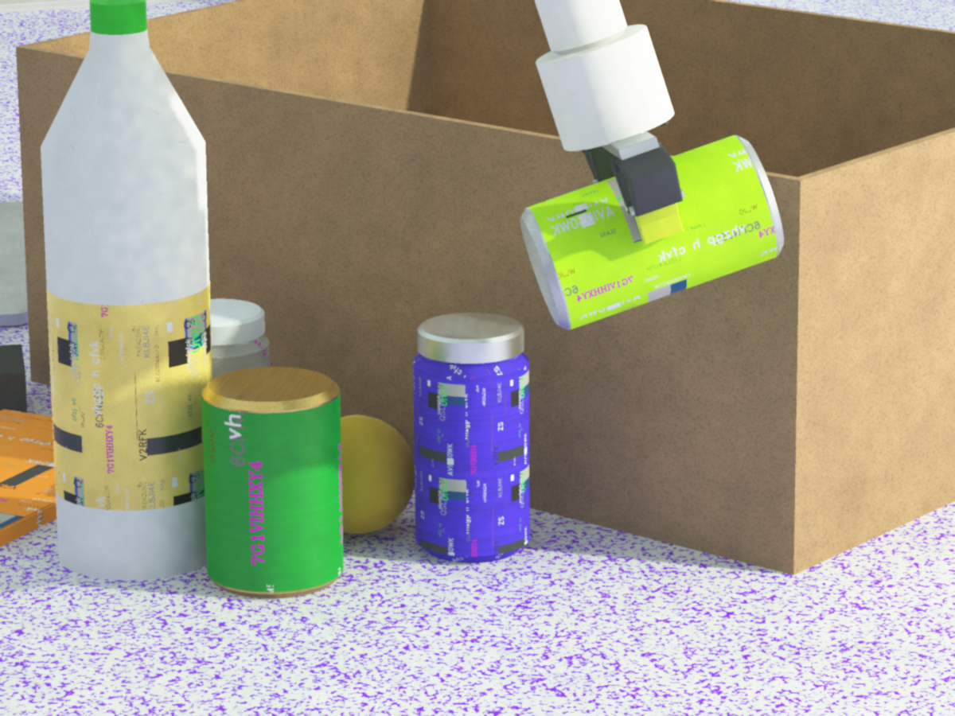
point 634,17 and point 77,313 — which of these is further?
point 634,17

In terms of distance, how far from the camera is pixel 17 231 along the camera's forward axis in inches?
103.73

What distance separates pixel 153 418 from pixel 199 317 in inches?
2.36

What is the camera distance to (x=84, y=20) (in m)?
3.510

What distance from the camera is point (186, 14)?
2.345 m

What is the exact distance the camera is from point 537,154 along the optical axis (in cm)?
198.2

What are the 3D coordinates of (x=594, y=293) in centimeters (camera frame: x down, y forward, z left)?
(-3.2, 178.9, -5.9)

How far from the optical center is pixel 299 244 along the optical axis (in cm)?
211.7

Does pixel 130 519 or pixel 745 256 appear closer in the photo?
pixel 745 256

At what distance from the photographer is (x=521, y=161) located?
1991 mm

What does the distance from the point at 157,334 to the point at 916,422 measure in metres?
0.433

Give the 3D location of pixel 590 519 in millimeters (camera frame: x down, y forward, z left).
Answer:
(92, 2017, -64)

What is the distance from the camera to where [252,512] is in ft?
6.185

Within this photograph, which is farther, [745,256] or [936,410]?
[936,410]

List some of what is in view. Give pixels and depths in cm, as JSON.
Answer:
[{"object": "ball", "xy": [373, 474], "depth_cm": 196.7}]

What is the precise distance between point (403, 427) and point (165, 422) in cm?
22.1

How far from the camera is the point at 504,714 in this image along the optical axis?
1.740m

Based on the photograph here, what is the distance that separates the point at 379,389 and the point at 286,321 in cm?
7.9
